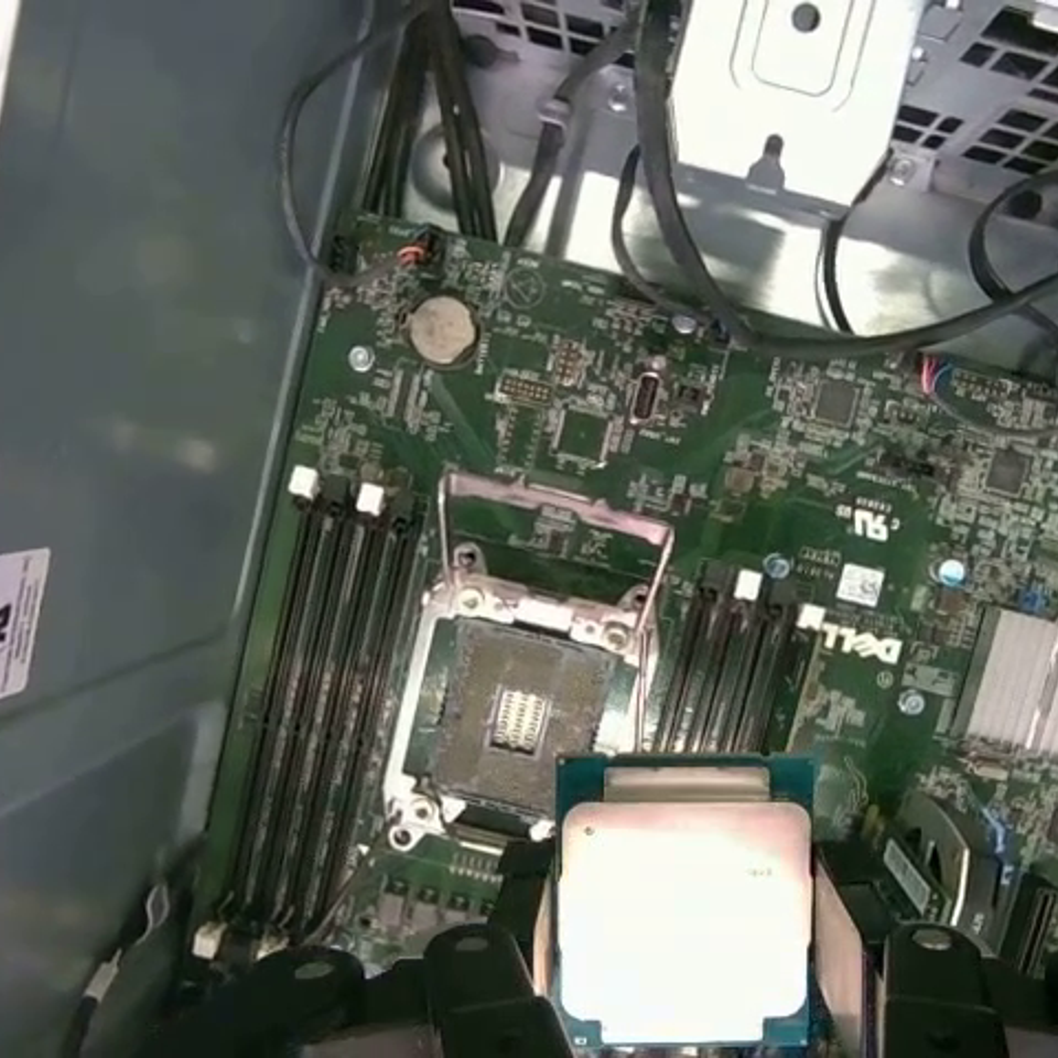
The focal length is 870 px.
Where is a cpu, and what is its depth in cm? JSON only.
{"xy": [682, 922], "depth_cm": 14.4}
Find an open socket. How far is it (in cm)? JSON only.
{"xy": [519, 724], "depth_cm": 27.9}
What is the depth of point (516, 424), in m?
0.274
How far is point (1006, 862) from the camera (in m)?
0.274
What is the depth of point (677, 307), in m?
0.232
